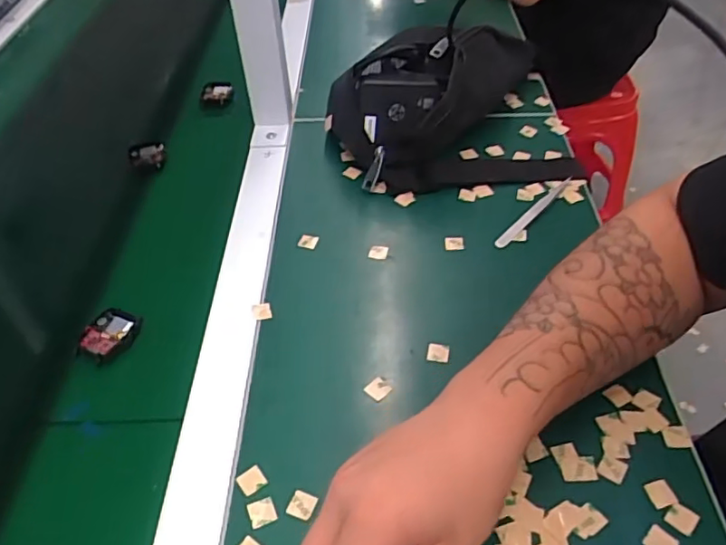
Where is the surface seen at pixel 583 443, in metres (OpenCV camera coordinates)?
(0.147, 0.114, 0.393)

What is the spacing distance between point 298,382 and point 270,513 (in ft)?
0.33

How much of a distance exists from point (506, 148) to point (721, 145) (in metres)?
1.56

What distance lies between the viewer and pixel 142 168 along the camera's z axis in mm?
637

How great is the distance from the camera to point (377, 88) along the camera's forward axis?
0.57 m

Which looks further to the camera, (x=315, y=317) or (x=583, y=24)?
(x=583, y=24)

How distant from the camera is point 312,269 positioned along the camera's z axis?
51.5 centimetres

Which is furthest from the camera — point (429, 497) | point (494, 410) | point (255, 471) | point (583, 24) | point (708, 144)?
point (708, 144)

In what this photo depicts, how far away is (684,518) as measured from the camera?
0.36 meters

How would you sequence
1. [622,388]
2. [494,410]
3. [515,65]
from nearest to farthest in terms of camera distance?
1. [494,410]
2. [622,388]
3. [515,65]

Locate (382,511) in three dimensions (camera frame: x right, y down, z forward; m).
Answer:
(0.009, 0.109, 0.270)

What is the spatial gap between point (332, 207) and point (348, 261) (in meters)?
0.07

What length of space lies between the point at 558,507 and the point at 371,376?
0.497 feet

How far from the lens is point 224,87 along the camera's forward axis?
2.384 ft

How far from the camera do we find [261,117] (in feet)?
2.38

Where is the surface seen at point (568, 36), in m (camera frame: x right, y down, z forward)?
(0.370, -0.424, 1.060)

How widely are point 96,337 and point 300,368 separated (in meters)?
0.16

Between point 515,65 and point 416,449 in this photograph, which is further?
point 515,65

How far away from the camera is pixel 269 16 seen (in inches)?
23.88

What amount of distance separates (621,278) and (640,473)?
0.12 m

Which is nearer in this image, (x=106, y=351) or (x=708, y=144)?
(x=106, y=351)

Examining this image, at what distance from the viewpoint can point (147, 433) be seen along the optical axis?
1.340 feet

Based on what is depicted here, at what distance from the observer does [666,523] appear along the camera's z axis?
355 millimetres
